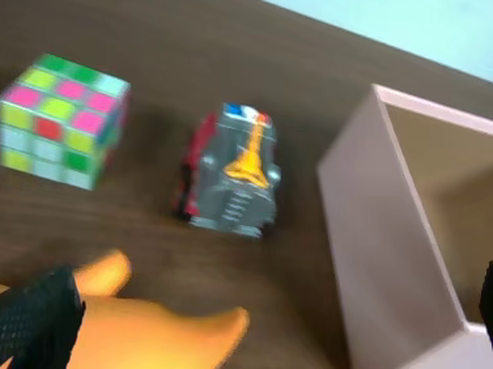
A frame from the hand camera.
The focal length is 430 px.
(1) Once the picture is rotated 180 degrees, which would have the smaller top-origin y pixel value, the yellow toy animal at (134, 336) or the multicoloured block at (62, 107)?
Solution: The yellow toy animal
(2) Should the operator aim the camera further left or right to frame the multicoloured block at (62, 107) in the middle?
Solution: Left
